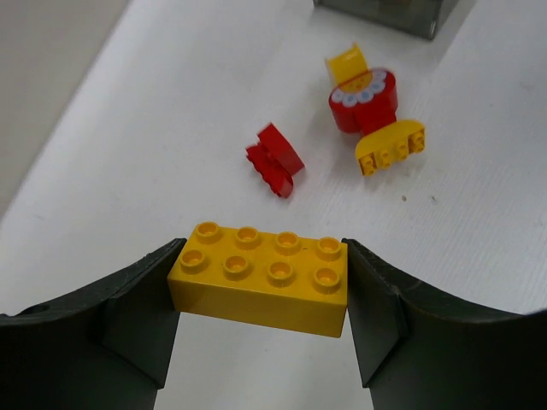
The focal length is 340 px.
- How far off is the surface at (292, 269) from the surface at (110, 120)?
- Roughly 17.9 inches in a straight line.
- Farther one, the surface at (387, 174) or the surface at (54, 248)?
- Probably the surface at (54, 248).
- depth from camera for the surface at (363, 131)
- Its depth is about 11.9 inches.
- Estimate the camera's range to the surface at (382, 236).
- Roughly 12.9 inches.
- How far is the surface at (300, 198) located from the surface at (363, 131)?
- I get 3.9 inches.
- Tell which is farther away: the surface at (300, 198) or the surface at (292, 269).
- The surface at (300, 198) is further away.
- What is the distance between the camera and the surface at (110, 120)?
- It's about 18.5 inches away.
